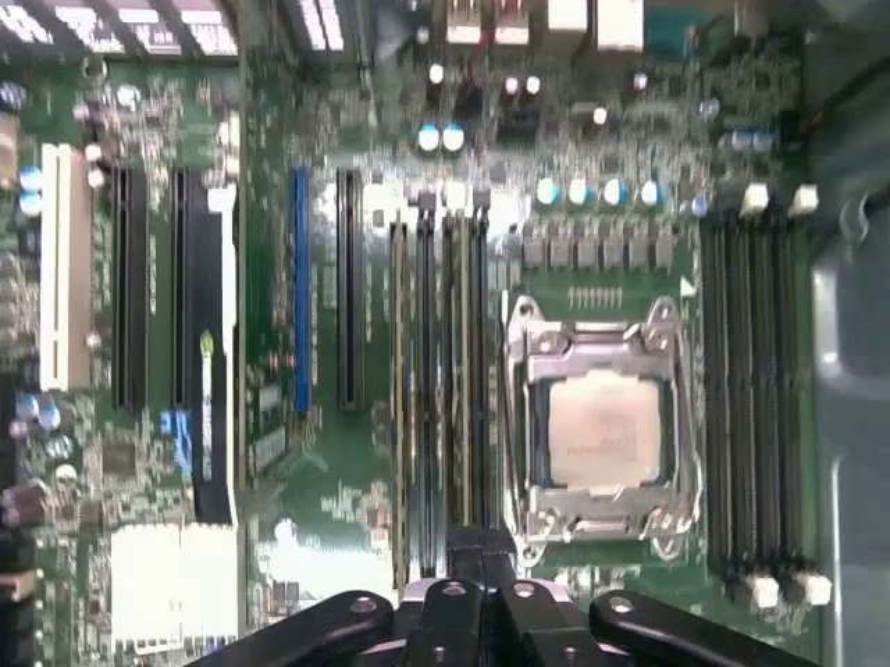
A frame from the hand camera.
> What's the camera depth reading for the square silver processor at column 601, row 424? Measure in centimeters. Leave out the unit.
20.9
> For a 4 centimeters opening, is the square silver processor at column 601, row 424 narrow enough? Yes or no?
No.
